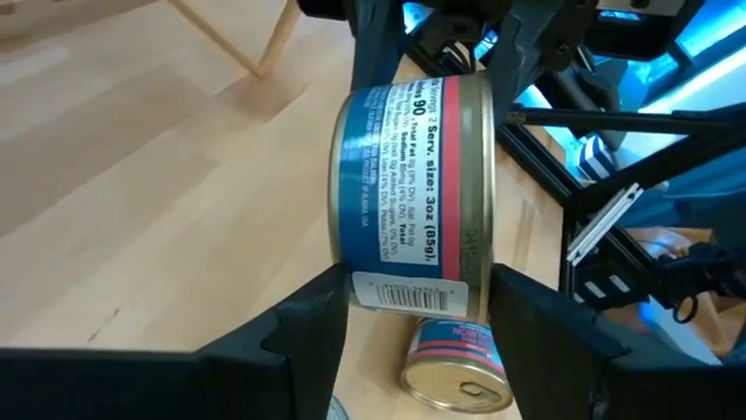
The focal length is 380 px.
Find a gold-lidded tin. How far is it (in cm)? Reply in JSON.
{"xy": [413, 145], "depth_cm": 10.2}
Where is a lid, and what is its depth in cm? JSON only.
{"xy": [457, 386], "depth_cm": 29.4}
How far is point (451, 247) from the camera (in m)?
0.100
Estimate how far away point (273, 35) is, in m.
0.383
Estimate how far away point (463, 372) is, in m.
0.279
